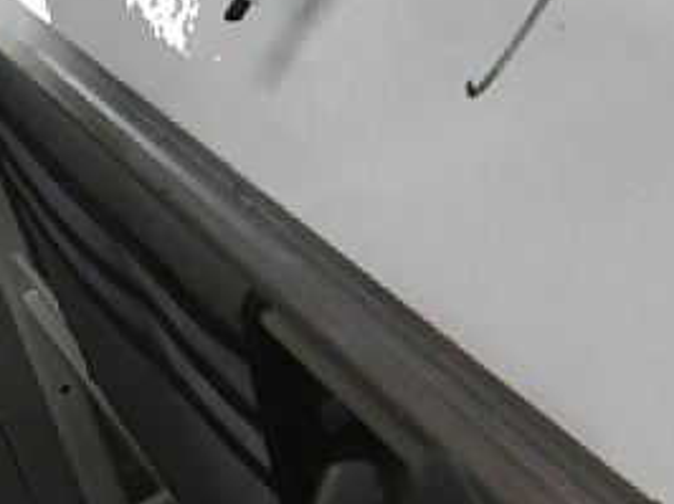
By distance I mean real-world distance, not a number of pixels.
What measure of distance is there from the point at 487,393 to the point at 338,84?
10.4 centimetres

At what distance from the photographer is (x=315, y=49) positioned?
1.079 feet

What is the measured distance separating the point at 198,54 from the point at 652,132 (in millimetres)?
171

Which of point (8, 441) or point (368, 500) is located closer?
point (368, 500)

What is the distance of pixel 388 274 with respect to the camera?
11.02 inches

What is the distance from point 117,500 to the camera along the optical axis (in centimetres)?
125.9

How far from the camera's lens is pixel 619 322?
0.232 metres

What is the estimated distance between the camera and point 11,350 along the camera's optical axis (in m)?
1.153

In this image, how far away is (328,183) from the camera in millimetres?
307

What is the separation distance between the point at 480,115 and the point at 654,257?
62mm

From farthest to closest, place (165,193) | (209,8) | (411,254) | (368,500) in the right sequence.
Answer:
(209,8) > (165,193) > (411,254) > (368,500)

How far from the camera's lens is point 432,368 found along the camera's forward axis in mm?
258

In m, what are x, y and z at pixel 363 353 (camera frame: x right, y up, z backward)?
(0.006, -0.022, -0.272)

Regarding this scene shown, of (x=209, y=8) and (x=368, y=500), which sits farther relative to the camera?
(x=209, y=8)

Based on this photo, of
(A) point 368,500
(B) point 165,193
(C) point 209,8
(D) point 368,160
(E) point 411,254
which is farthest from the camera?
(C) point 209,8

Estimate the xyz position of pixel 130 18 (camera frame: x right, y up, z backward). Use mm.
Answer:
(-68, 77, -410)

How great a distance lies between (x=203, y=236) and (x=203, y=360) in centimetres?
19.8

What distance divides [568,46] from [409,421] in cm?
8.7

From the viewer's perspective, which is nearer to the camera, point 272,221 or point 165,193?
point 272,221

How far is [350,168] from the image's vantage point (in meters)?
0.303

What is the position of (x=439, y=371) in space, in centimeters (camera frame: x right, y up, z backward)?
(2.1, -2.5, -25.7)

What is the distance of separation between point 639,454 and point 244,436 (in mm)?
334

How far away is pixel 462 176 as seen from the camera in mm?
274
